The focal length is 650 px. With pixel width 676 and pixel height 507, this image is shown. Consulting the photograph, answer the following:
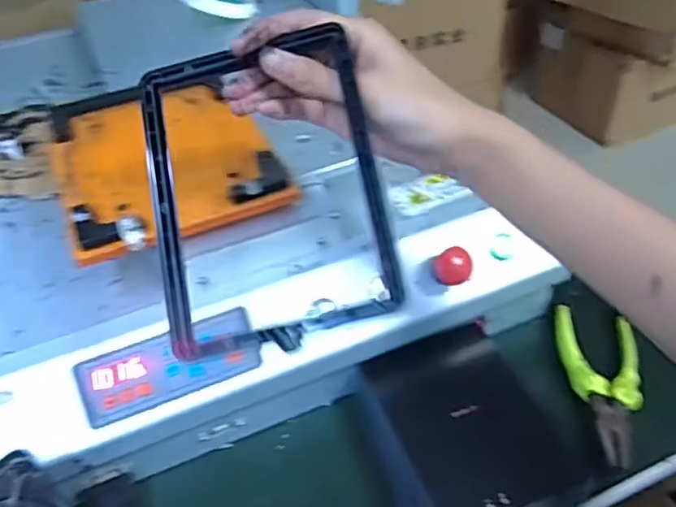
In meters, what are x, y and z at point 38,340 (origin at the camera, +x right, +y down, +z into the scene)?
(-0.199, 0.058, 0.429)

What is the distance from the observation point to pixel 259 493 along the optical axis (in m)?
0.469

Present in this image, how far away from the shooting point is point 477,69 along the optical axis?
1772mm

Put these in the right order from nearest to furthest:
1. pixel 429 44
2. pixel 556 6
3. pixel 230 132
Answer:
pixel 230 132, pixel 429 44, pixel 556 6

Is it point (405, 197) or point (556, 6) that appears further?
point (556, 6)

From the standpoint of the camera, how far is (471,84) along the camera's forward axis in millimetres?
1789

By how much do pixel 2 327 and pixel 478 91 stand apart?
5.217 ft

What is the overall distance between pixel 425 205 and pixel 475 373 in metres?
0.134

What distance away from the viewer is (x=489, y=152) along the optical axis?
34.4 centimetres

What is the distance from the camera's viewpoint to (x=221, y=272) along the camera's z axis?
1.492 ft

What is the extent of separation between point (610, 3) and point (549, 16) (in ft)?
0.845

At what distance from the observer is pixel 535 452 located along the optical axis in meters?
0.444

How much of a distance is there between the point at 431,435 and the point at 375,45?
258mm

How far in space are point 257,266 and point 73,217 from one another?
0.414ft

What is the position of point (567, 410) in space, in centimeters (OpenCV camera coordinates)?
(17.3, 11.9, 48.8)

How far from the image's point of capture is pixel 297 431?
1.641 feet

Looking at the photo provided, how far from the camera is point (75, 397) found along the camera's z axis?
413 mm

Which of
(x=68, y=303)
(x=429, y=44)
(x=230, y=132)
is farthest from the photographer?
(x=429, y=44)

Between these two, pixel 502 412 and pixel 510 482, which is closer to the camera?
pixel 510 482

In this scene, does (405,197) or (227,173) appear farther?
(405,197)

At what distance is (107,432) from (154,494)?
8.2 centimetres

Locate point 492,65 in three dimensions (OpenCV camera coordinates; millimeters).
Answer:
(428, -520, 1785)

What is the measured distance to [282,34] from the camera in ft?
1.151
